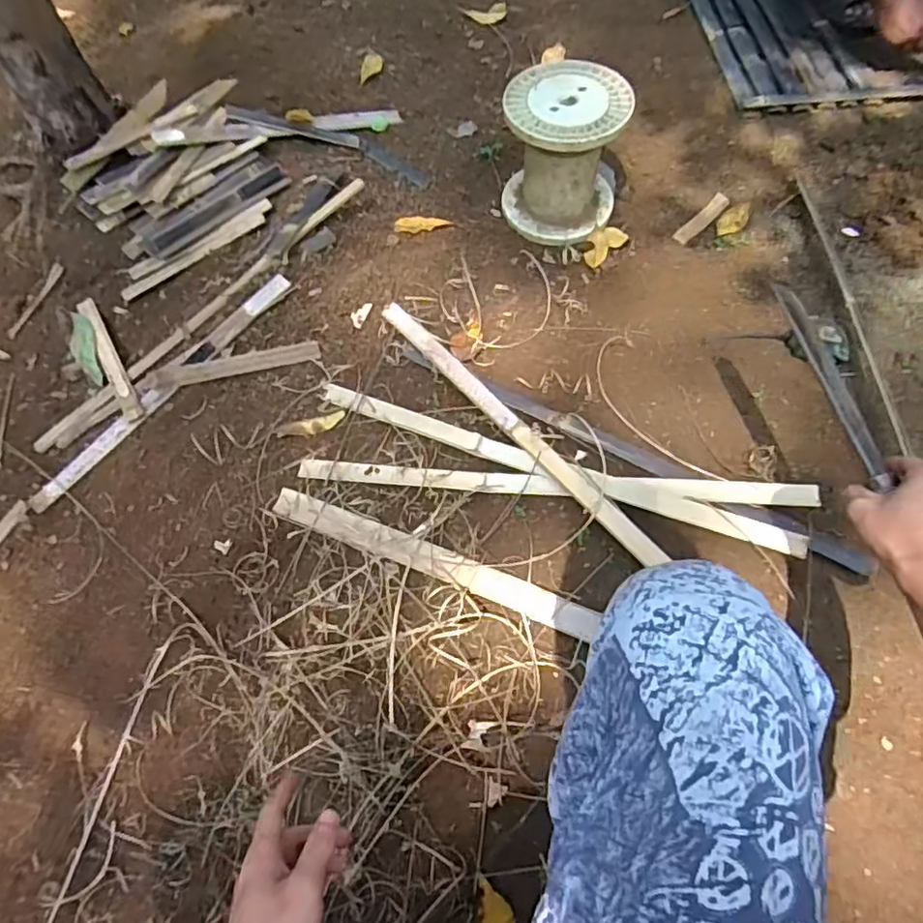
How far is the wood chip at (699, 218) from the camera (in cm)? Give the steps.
Opposite edges: (677, 243), (726, 196)
Physical span ≈ 11.9 cm
Span in pixels = √((726 − 677)² + (243 − 196)²) = 68 px
Focal length ≈ 610 px
Depth = focal length × physical span / span in pixels = 610 × 11.9 / 68 = 106.8 cm
